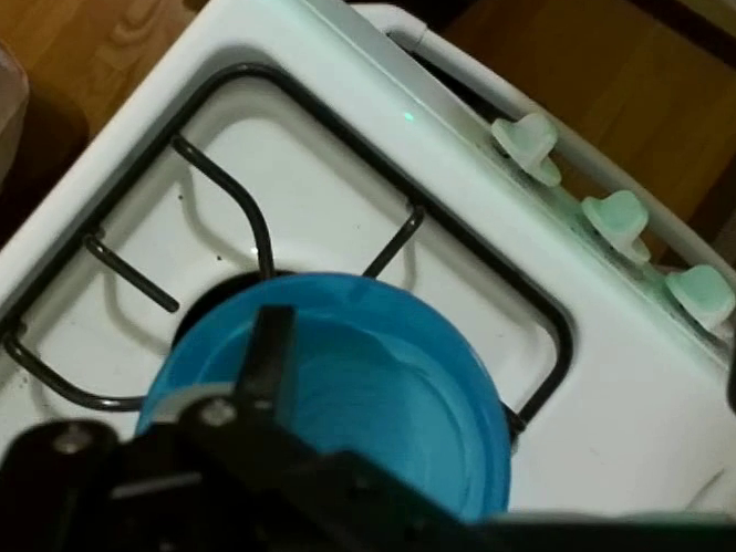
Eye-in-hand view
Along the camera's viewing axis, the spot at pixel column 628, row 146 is 53 inches out.
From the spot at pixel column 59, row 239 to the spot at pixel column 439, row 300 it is 7 inches.
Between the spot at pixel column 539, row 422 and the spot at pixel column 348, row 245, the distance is 5 inches.
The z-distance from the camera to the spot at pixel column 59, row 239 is 15 inches.
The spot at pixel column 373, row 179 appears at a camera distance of 16 inches.
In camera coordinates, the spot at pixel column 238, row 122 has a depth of 15 inches.
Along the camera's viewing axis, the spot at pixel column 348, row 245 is 16 inches out.
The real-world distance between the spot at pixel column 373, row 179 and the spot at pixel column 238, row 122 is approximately 3 inches.
